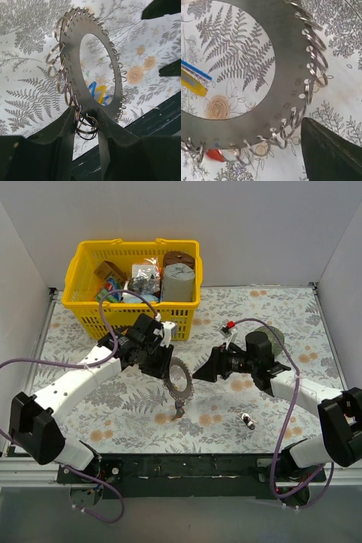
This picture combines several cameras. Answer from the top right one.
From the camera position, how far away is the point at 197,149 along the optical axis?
0.734 ft

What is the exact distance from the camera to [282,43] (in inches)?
7.36

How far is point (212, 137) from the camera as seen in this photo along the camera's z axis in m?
0.22

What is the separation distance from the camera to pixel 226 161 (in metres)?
0.32

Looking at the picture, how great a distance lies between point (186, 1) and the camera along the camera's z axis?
178mm

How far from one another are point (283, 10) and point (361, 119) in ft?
0.40

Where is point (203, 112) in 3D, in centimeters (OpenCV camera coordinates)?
(-8.4, 2.7, 36.1)

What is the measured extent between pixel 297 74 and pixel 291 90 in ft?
0.04

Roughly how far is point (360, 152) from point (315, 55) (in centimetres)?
9.8

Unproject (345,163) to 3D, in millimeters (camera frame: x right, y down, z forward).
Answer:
(22, 22, 94)

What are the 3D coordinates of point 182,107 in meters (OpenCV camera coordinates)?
(-0.119, 0.023, 0.387)

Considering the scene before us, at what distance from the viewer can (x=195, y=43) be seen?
400 mm

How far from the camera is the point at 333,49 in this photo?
0.908ft

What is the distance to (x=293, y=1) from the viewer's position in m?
0.18

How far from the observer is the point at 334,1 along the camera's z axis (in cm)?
28.6

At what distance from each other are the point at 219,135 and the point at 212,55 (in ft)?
0.59

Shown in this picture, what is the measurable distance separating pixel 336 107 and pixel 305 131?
4.94 inches
